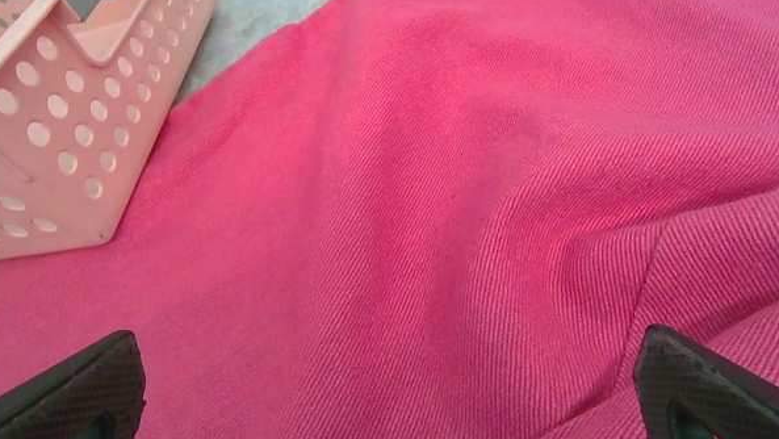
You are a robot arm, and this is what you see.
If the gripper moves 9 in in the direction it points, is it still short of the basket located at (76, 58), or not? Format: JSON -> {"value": false}
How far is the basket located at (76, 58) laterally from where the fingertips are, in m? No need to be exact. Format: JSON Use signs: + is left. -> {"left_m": 0.12}
